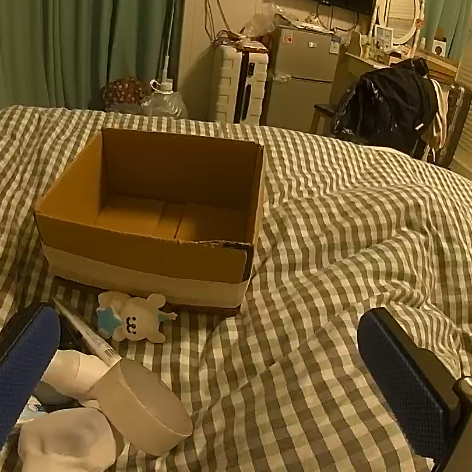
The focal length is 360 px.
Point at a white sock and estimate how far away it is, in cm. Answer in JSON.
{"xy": [62, 465], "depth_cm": 18.6}
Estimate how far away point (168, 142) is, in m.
0.459
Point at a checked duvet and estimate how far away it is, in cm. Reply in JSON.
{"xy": [386, 255], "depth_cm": 39.0}
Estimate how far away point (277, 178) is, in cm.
56.7
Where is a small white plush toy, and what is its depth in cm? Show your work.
Position in the image: (135, 317)
Edges: (97, 315), (168, 320)
Size in the image = √((168 - 97)² + (320 - 315)²) = 71 px
Physical size ≈ 7.0 cm
Distance from the camera = focal length · physical size / size in the image = 360 · 7.0 / 71 = 35.5 cm
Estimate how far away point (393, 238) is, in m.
0.433
